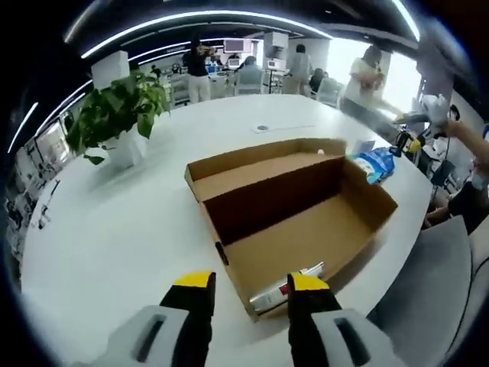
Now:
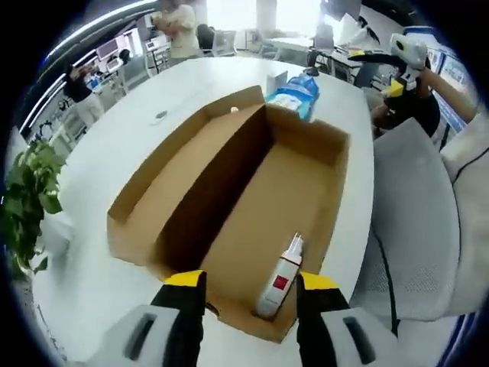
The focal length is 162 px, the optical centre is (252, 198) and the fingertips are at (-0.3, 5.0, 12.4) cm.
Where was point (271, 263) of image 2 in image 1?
[285, 274]
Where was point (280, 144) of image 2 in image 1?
[341, 198]
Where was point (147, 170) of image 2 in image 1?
[234, 157]
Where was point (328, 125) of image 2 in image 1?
[383, 191]
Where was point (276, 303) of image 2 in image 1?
[272, 303]
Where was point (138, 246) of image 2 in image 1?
[197, 199]
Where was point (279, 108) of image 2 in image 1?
[355, 165]
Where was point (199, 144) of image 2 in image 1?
[284, 161]
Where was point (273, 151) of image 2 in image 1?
[332, 200]
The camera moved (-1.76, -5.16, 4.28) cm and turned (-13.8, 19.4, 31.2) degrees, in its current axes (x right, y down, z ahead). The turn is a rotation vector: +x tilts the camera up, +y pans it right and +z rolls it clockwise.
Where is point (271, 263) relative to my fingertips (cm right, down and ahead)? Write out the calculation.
Same point in image 1: (285, 274)
Lens distortion: small
Without the rotation = (285, 274) rotated by (13.8, -19.4, -31.2) degrees = (253, 219)
Disparity in y = 219 - 263 = -44 px
Pixels from centre = 219 - 198 = 21 px
Depth = (focal length * move down - pixels from centre * move ahead) / disparity = (162 * (-5.16) - 21 * 4.28) / (-44) = (-835.92 - 89.88) / (-44) = -925.8 / (-44) = 21.0 cm
Right of the camera ~ 2.6 cm
Down from the camera ~ 8.9 cm
Offset = (right, down, depth) - fingertips = (2.6, 8.9, 21.0) - (-0.3, 5.0, 12.4) = (2.9, 3.9, 8.6) cm
Between the fingers? no
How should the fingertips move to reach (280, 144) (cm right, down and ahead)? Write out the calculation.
Same point in image 1: (341, 198)
Lens distortion: too large to triangulate
Depth by eye ~ 30.2 cm
Right of the camera ~ 5.6 cm
Down from the camera ~ -10.6 cm
Offset = (right, down, depth) - fingertips = (5.6, -10.6, 30.2) - (-0.3, 5.0, 12.4) = (5.9, -15.6, 17.8) cm
Between the fingers? no
